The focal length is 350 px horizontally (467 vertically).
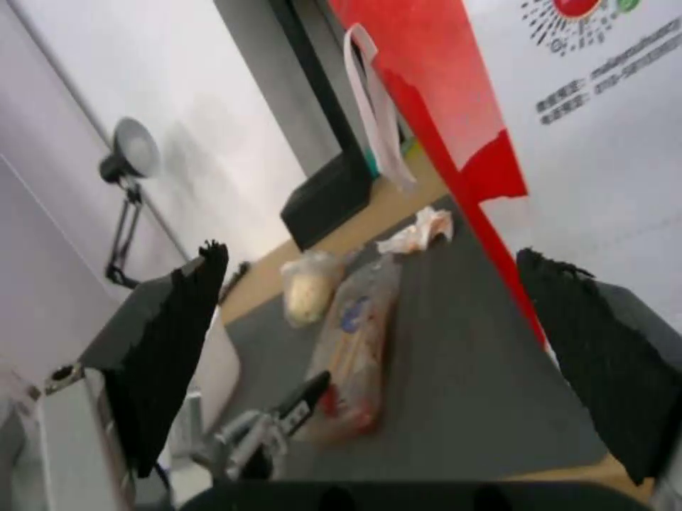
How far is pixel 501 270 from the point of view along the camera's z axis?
0.885ft

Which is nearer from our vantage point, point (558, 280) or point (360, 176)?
point (558, 280)

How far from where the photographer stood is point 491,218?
23.3 centimetres

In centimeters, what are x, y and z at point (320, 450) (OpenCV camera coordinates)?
(-2.6, 16.3, 38.4)

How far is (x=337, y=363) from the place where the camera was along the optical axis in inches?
15.57

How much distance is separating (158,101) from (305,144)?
1.437 feet

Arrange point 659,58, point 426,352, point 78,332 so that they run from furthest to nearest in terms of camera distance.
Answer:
point 78,332, point 426,352, point 659,58

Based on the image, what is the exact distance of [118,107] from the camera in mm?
1043

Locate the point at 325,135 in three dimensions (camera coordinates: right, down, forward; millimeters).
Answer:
(-56, -286, 1109)

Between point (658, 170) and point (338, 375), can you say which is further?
point (338, 375)

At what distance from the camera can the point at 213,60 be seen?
0.905 m

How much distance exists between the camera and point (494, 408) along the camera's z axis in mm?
290

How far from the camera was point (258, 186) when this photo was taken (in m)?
1.036

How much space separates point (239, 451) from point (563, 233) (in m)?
0.278

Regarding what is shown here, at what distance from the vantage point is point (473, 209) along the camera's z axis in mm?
248

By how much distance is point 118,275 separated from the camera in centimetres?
104.6

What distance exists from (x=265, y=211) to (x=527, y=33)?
951 mm

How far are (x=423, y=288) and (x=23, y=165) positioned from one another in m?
1.419

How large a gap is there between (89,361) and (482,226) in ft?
0.786

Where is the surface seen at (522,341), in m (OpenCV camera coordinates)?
(0.163, 0.059, 0.314)

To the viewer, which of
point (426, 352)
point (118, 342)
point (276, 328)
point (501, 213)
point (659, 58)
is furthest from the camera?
point (276, 328)

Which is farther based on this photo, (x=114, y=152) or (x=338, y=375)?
(x=114, y=152)

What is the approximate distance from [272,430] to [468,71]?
27.1 cm
